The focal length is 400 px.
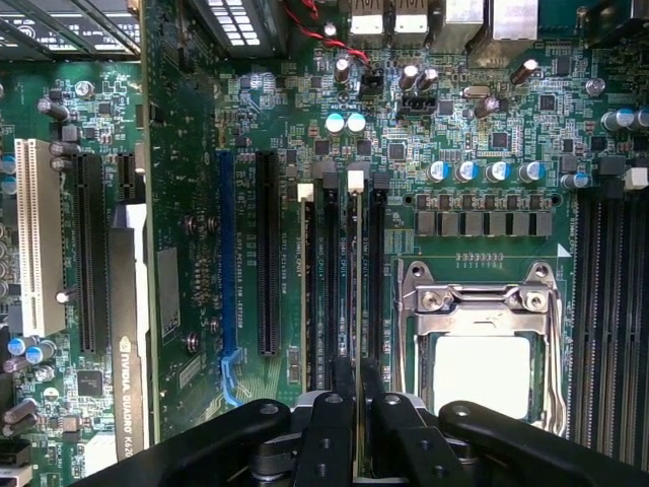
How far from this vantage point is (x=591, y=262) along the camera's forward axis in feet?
0.584

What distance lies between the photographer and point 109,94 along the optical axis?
180mm

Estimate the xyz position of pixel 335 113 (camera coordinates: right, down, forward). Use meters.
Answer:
(0.005, -0.060, 0.178)

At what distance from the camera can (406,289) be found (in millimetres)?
181

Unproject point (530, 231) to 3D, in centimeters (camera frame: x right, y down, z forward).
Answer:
(9.1, -0.7, 17.4)

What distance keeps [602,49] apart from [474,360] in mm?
149

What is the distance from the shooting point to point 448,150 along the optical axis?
7.00 inches

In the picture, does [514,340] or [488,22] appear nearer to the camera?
[488,22]

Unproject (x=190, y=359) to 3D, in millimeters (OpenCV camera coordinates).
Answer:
(-46, 39, 138)

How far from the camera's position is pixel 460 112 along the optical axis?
0.177m

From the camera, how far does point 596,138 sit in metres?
0.176

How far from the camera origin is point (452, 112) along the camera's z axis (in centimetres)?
17.7

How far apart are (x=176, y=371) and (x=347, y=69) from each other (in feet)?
0.443

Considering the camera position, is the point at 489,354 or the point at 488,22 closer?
the point at 488,22

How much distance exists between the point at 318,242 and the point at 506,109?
0.336 feet

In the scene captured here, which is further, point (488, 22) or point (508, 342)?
point (508, 342)

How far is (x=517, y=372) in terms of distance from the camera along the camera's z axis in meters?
0.177

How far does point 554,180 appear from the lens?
17.8 centimetres

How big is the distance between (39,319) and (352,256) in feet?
0.458

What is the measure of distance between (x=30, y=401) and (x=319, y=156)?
18.0 centimetres

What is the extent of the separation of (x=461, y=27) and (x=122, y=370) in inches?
6.63
